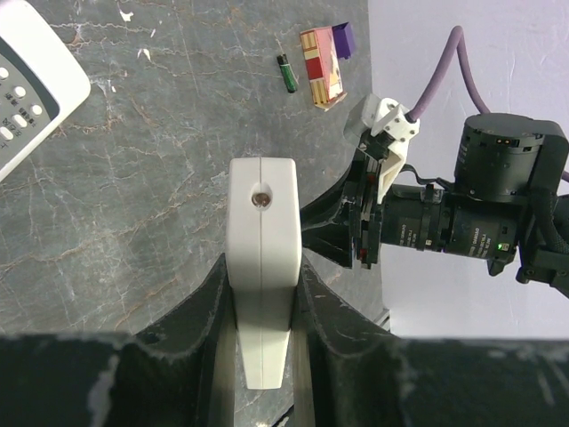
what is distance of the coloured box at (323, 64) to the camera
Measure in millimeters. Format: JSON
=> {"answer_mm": 484}
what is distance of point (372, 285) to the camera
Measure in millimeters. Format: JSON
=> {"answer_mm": 716}
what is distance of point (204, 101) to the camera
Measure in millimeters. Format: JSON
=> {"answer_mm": 310}
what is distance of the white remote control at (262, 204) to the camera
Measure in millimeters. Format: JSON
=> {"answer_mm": 109}
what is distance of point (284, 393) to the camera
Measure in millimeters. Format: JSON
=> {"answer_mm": 408}
